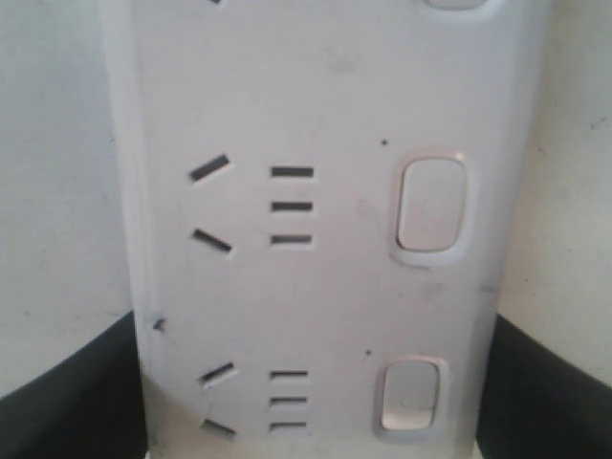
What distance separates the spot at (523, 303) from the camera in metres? about 0.127 metres
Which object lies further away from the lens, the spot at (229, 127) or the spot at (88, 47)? the spot at (88, 47)
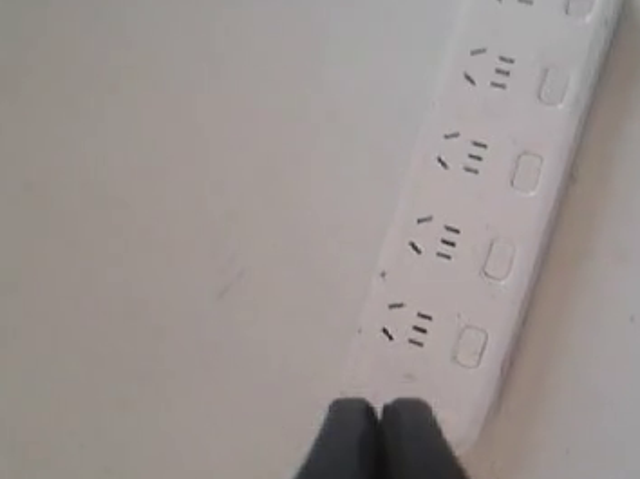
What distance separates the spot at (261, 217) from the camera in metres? about 0.471 metres
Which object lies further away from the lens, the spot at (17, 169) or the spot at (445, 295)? the spot at (17, 169)
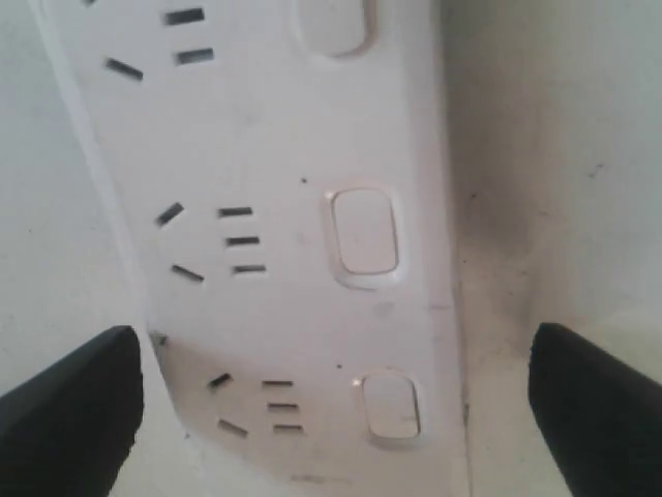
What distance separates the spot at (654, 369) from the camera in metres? about 0.126 metres
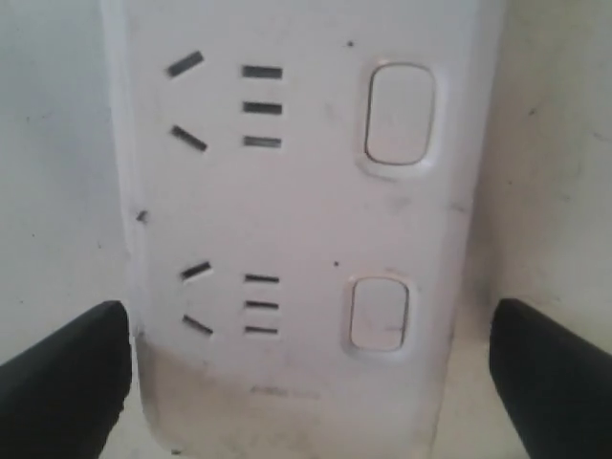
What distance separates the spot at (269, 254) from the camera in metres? about 0.086 metres
